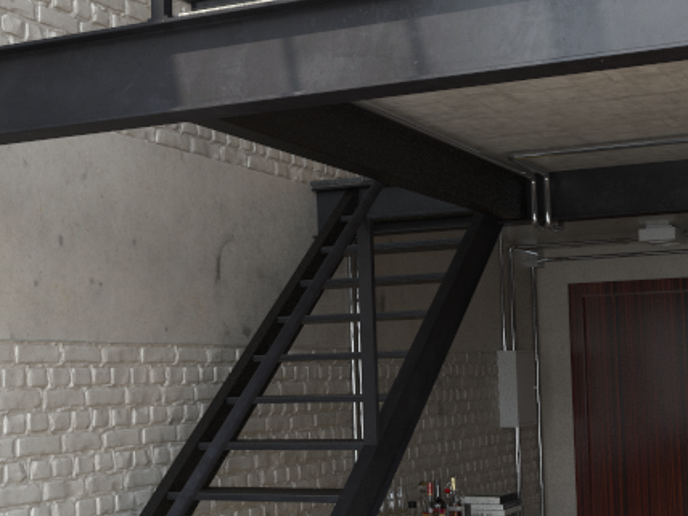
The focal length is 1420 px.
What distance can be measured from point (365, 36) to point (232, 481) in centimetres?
295

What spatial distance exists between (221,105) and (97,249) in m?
1.70

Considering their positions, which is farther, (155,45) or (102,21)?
(102,21)

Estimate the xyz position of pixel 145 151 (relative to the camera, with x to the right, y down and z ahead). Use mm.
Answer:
(-765, -410, 5451)

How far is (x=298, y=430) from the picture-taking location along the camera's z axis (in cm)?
664

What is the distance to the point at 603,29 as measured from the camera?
3.25 metres

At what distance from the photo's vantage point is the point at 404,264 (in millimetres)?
8110

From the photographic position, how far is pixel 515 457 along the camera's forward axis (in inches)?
393

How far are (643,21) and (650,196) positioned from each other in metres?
3.26

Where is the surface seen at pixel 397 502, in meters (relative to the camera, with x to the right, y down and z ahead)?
(0.26, 1.21, 7.08)

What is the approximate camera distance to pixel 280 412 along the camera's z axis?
646 centimetres

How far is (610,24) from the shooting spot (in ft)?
10.6

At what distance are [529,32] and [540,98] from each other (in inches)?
60.0

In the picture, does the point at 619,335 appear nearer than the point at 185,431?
No

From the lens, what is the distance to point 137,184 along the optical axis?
5.38m

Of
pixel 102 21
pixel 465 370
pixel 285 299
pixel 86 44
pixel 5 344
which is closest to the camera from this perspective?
pixel 86 44

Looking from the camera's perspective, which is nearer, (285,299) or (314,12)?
(314,12)

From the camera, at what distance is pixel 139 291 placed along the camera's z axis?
17.5ft

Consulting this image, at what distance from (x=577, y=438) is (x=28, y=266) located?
664 cm

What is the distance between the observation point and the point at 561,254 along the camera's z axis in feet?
35.2

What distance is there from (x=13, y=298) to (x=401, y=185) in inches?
59.1

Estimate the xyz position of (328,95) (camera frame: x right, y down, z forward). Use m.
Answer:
(-0.04, -0.39, 3.46)

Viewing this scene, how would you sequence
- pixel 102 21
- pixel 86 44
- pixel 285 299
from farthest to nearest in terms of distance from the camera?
pixel 285 299
pixel 102 21
pixel 86 44
